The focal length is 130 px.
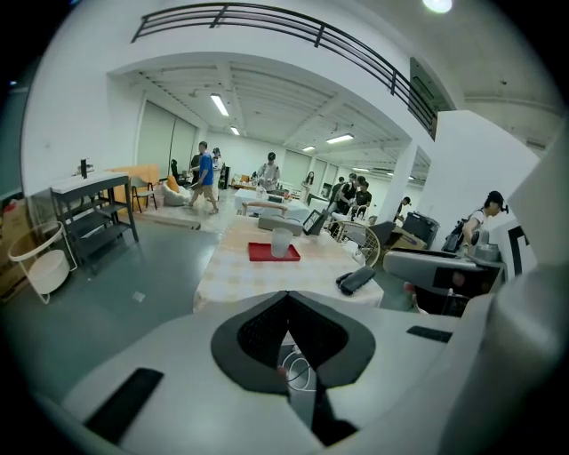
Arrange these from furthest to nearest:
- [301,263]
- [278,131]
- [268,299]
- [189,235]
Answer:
1. [278,131]
2. [189,235]
3. [301,263]
4. [268,299]

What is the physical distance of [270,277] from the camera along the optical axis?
398 mm

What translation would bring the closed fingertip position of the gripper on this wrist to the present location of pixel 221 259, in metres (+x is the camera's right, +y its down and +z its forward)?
(-0.217, 0.055, 0.299)

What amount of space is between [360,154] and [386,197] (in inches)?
120.34

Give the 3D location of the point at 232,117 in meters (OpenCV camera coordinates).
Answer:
(-1.662, -3.436, 3.355)

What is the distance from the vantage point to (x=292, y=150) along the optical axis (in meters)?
5.127

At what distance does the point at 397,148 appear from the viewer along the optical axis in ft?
8.153

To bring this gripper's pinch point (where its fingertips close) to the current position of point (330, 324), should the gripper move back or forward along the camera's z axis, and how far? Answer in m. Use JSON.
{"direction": "back", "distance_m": 0.049}

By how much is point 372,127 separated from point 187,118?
16.748 ft

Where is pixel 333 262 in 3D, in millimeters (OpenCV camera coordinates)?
(210, 156, 554)

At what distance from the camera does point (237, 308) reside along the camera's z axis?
76 mm

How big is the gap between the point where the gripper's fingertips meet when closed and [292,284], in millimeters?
305

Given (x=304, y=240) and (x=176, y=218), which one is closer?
(x=304, y=240)

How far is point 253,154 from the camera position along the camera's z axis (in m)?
5.012

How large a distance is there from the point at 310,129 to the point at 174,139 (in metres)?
4.157

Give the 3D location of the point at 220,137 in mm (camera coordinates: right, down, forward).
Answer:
(-2626, -3609, 4479)

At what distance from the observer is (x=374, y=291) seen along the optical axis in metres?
0.416

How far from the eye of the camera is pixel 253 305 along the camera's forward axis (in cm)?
8.1

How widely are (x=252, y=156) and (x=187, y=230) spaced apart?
4402 mm

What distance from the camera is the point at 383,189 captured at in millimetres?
4514

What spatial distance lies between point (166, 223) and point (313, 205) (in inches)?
167.77

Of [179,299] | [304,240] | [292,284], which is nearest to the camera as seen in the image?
[292,284]

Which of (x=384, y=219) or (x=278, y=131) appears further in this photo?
(x=278, y=131)

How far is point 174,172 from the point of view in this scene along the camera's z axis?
121.10 inches

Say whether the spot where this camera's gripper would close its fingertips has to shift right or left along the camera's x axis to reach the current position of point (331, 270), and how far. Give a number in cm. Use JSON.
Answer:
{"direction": "right", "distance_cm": 17.1}

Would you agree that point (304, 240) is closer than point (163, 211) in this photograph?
Yes

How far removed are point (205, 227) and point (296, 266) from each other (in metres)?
2.388
